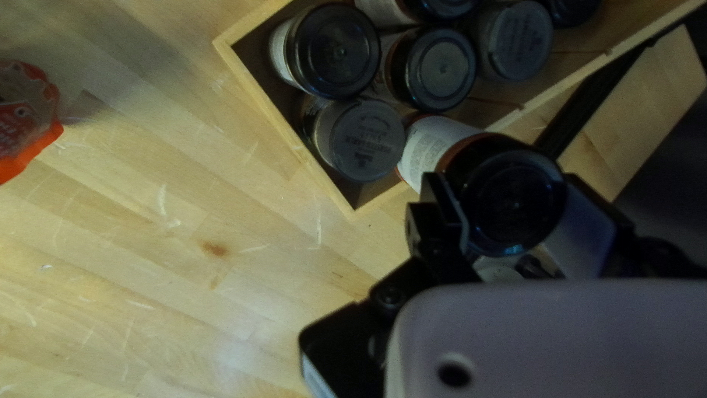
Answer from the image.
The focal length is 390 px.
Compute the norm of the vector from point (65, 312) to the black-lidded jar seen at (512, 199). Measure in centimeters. About 32.1 cm.
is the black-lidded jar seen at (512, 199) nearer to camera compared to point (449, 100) Yes.
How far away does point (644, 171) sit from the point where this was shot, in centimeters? About 46.2 cm.
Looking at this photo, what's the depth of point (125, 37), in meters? About 0.250 m.
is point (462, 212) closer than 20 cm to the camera Yes.
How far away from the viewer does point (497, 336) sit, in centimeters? About 7.8 cm.
